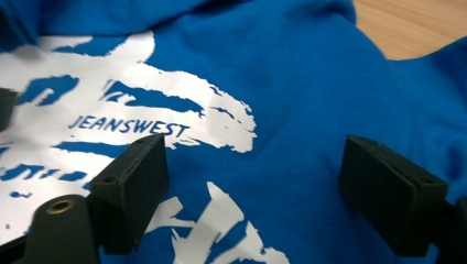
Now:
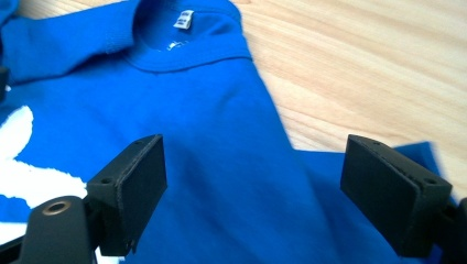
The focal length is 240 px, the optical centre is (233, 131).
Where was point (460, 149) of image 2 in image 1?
out of view
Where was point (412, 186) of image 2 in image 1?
on the gripper
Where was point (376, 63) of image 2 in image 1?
[424, 35]
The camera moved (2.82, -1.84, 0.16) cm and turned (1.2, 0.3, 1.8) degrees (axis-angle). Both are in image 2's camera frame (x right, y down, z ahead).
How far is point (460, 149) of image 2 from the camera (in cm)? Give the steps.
Match in image 1: out of view, so can't triangulate
Depth by eye ≈ 12.2 cm
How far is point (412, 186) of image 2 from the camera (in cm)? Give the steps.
Match in image 1: it moves with the camera, so can't triangulate
Depth by eye ≈ 6.1 cm
